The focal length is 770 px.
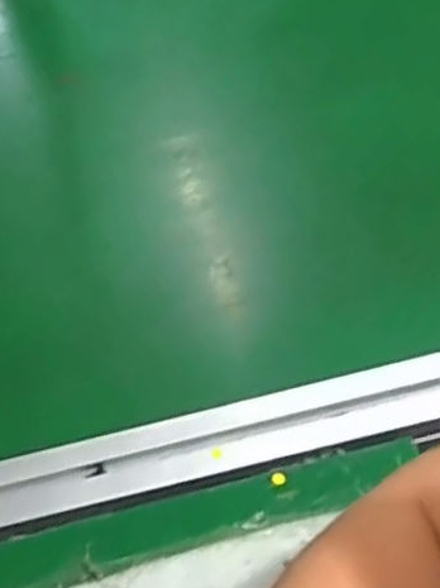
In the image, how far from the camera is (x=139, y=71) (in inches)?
26.56

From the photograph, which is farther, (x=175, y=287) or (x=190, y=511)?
(x=175, y=287)

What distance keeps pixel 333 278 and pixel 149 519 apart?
28.3cm

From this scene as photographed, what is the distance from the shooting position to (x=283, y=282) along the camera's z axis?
2.090 ft

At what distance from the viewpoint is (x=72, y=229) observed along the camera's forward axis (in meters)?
0.622

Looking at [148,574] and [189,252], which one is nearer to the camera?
[148,574]

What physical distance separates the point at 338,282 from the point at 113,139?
8.82 inches

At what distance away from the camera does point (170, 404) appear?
61.1cm

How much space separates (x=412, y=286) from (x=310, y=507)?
0.858 feet

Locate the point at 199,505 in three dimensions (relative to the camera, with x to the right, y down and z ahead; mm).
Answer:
(-11, 113, 420)

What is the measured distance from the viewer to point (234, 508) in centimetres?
41.7

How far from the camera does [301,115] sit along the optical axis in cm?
71.7

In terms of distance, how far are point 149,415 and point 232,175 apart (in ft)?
0.713

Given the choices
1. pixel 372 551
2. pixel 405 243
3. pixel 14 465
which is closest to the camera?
pixel 372 551

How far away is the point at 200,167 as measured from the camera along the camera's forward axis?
0.658 meters

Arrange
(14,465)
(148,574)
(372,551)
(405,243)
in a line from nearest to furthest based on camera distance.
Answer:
1. (372,551)
2. (148,574)
3. (14,465)
4. (405,243)

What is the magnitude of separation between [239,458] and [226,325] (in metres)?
0.210

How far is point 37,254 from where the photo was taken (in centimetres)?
60.7

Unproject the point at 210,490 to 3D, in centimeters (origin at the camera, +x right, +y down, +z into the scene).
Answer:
(-0.5, 10.6, 42.4)

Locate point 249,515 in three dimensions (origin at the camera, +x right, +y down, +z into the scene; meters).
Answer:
(0.016, 0.117, 0.414)

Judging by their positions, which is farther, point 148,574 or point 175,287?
point 175,287

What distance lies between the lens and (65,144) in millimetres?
637

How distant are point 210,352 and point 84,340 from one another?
0.335ft
